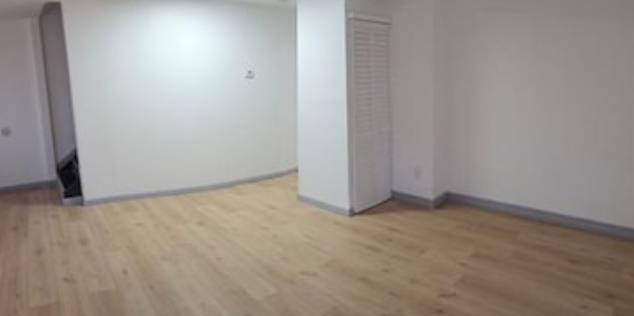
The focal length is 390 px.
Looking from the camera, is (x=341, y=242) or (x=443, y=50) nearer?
(x=341, y=242)

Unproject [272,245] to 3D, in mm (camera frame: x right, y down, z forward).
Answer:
(-422, 724, 3295)

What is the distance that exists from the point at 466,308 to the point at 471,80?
2390 millimetres

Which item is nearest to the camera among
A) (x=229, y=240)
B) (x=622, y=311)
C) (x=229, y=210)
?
(x=622, y=311)

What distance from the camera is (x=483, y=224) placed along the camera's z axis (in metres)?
3.94

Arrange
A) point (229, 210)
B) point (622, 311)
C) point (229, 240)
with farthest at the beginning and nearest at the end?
point (229, 210) → point (229, 240) → point (622, 311)

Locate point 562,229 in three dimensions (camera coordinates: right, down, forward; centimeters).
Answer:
(200, 59, 386)

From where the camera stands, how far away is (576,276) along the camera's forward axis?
305 centimetres

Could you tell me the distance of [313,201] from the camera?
4.30 meters

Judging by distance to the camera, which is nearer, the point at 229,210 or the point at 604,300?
the point at 604,300

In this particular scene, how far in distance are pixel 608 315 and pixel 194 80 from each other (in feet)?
13.1

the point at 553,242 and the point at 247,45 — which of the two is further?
the point at 247,45

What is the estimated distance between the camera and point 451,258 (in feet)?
10.6

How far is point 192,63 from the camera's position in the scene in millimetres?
4372

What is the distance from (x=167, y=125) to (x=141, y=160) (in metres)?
0.53

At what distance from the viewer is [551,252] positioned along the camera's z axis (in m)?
3.38

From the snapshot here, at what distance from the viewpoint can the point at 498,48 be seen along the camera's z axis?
399 centimetres

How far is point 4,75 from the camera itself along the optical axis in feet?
14.4

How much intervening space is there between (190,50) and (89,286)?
283 cm

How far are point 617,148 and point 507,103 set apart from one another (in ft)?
2.77

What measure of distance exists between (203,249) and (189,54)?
237 cm

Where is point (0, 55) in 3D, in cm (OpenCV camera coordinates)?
(-419, -134, 432)

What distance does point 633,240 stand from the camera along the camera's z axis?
3.66 m
